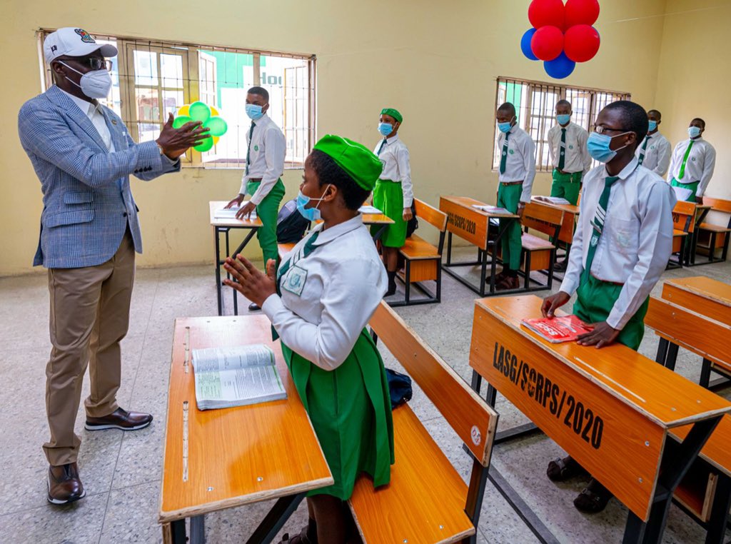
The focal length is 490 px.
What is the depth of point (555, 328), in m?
1.995
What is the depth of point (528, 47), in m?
5.012
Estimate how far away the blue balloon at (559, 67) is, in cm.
489.5
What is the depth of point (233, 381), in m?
1.444
